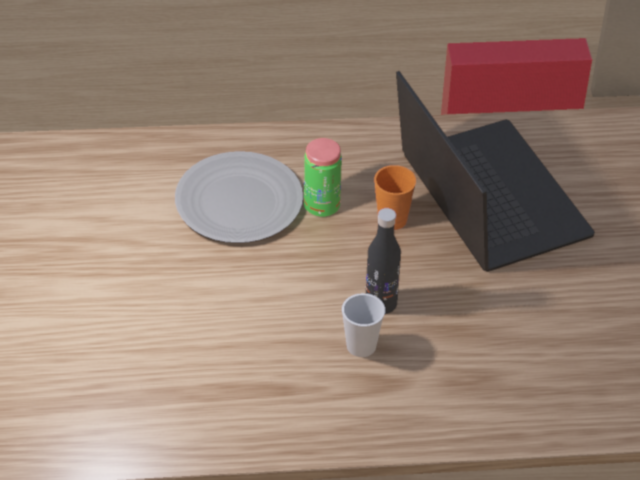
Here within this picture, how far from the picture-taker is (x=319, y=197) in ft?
10.271

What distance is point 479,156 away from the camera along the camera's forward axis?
10.758 feet

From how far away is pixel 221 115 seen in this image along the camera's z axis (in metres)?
4.749

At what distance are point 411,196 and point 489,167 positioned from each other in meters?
0.236

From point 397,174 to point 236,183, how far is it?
0.326 m

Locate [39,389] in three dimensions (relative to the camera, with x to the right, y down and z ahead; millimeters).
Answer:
(-490, 261, 2876)

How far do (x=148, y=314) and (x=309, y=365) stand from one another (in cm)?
31.5

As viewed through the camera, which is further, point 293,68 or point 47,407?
point 293,68

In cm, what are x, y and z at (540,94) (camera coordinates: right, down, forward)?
(59.0, -38.9, 440.9)

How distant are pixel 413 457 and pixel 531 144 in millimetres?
820

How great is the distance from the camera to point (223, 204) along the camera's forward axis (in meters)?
3.188

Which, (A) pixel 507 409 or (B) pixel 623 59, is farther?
(B) pixel 623 59

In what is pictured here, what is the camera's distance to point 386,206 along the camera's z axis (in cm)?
310.1

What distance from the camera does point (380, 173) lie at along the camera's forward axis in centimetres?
311.3

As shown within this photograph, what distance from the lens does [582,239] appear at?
313.6cm

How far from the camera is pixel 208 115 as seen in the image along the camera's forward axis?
474.8cm

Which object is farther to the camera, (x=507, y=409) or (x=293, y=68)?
(x=293, y=68)

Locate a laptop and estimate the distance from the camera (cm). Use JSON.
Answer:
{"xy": [509, 181], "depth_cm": 323.3}
